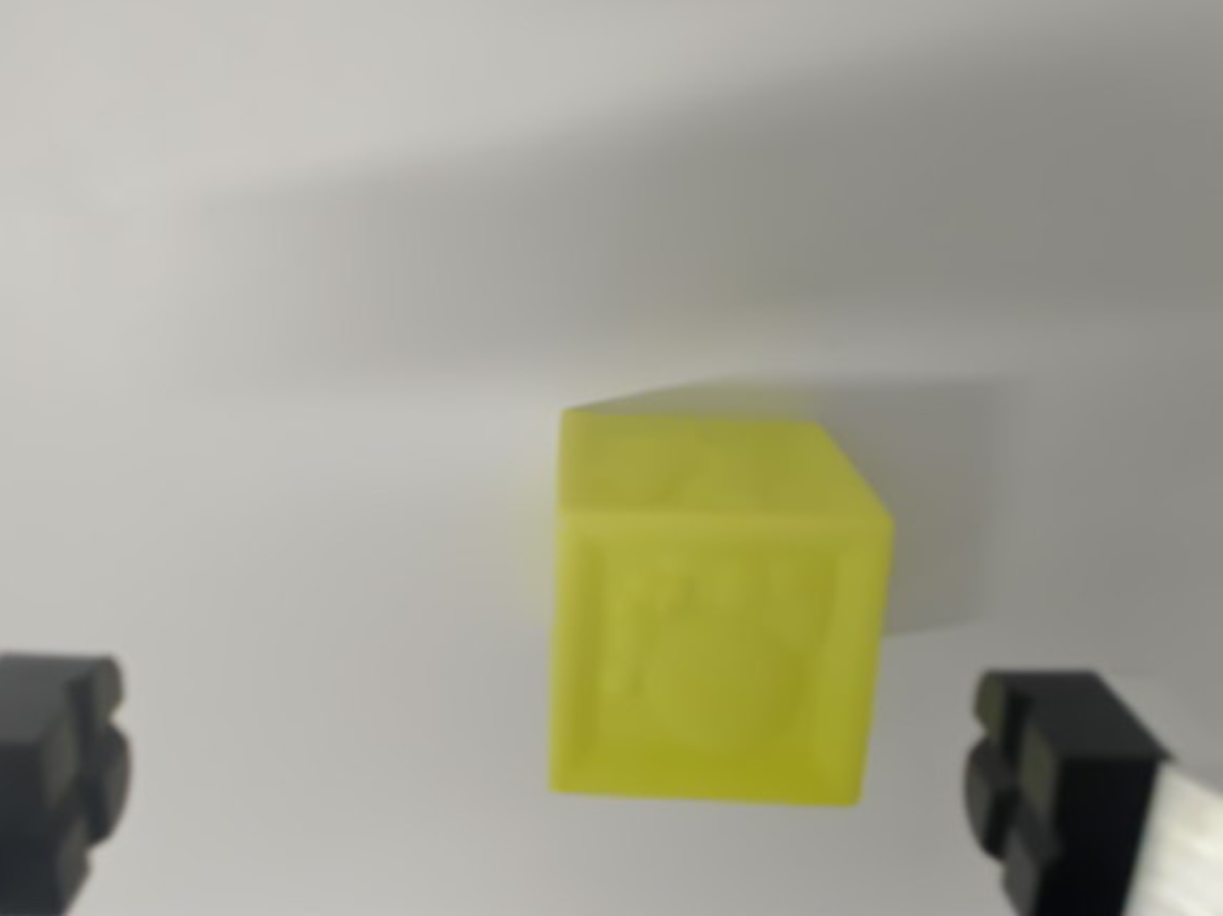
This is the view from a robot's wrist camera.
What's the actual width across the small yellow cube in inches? Something like 2.1 inches.
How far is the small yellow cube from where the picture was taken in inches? Estimated at 6.9 inches.
